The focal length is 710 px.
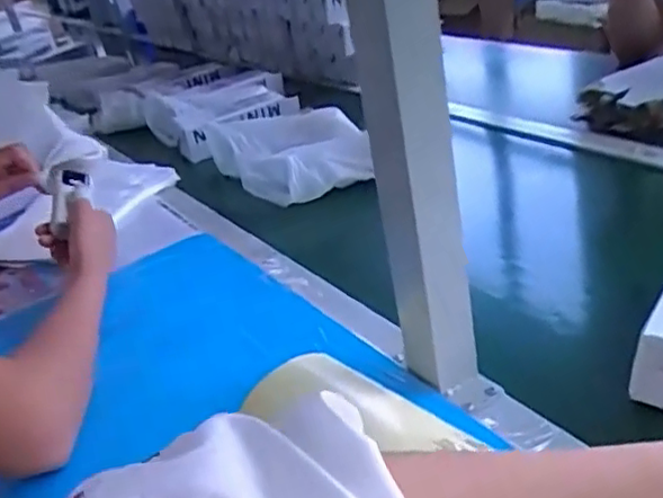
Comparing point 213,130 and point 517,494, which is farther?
point 213,130

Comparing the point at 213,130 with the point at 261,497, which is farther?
the point at 213,130

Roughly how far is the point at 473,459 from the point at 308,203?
0.63 m

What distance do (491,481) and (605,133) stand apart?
2.430ft

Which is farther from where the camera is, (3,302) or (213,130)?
(213,130)

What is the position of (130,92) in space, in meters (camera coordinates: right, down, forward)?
(-0.392, -0.304, 1.401)

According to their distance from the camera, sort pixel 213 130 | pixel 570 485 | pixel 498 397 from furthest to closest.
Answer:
pixel 213 130, pixel 498 397, pixel 570 485

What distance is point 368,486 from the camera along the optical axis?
0.918ft

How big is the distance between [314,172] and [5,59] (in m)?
1.83

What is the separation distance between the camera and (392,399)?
1.740ft

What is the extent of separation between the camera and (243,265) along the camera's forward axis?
77.2 centimetres

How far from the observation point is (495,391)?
1.752 ft

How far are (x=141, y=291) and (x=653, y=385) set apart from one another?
1.763ft

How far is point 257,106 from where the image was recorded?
118.5 cm

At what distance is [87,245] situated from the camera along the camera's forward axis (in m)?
0.79

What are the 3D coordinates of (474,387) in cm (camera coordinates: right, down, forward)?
(11.1, 10.7, 54.5)

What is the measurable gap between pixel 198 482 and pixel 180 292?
20.71 inches

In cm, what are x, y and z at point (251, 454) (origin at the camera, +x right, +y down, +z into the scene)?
(-3.2, 8.3, 28.9)

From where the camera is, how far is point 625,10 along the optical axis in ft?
3.45

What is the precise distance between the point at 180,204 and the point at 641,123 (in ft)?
2.06

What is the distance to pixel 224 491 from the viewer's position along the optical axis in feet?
0.88

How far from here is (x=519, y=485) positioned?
32.4 centimetres

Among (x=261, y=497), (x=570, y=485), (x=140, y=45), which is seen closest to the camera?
(x=261, y=497)
